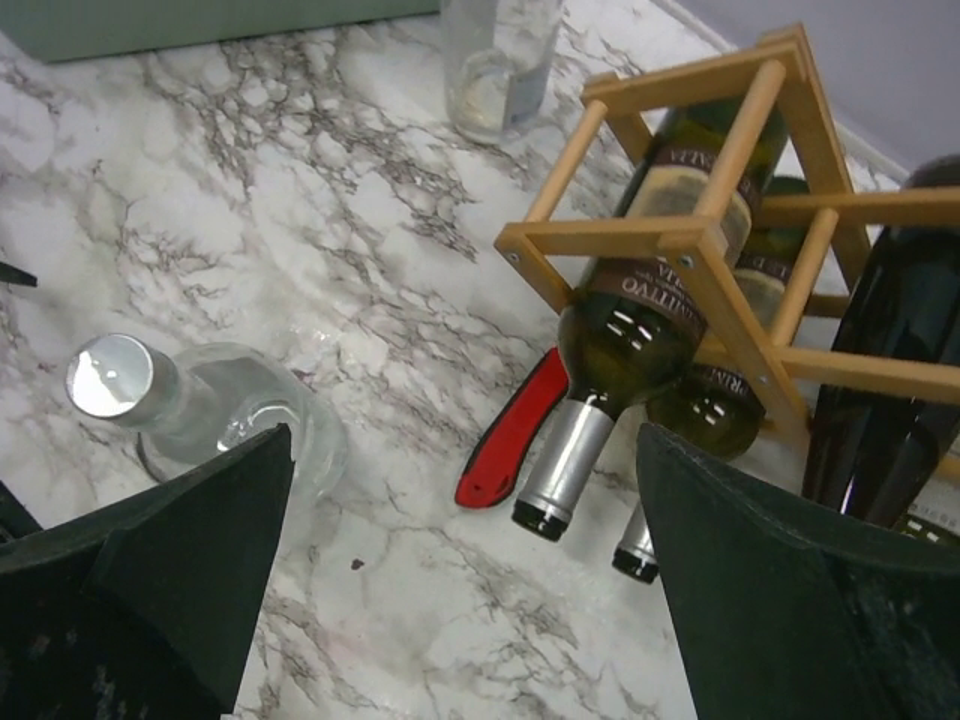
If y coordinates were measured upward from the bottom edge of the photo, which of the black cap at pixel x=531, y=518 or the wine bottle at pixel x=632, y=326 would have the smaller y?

the black cap

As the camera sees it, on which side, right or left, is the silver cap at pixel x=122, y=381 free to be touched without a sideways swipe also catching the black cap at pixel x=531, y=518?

left

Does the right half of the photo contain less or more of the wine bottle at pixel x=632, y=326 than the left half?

more

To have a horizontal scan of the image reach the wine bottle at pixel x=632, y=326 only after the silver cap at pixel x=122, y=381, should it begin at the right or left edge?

left

